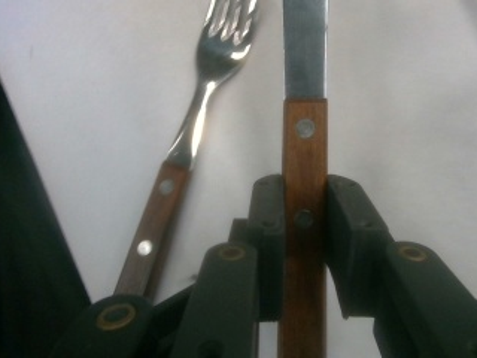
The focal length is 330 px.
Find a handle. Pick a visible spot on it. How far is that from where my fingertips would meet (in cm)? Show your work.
Where the fingertips would meet: pixel (301, 198), depth ≈ 11.2 cm
Handle: pixel (149, 243), depth ≈ 14.1 cm
Ahead = object depth - fingertip depth = 14.1 - 11.2 = 2.9 cm
Right of the fingertips ≈ -6.3 cm
Down from the fingertips ≈ 2.2 cm
Straight-line distance = √(ahead² + right² + down²) = √(2.9² + (-6.3)² + 2.2²) = 7.3 cm
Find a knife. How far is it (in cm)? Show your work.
Location: (303, 321)
Opposite edges: (283, 178), (325, 179)
Span in pixels = √((325 - 283)² + (179 - 178)²) = 42 px
Real span ≈ 1.1 cm
Distance from the camera = focal length × real span / span in pixels = 330 × 1.1 / 42 = 8.6 cm
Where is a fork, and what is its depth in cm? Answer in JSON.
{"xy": [225, 38], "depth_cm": 15.7}
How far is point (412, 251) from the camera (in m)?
0.069
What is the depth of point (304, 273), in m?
0.087
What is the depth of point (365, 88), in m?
0.154
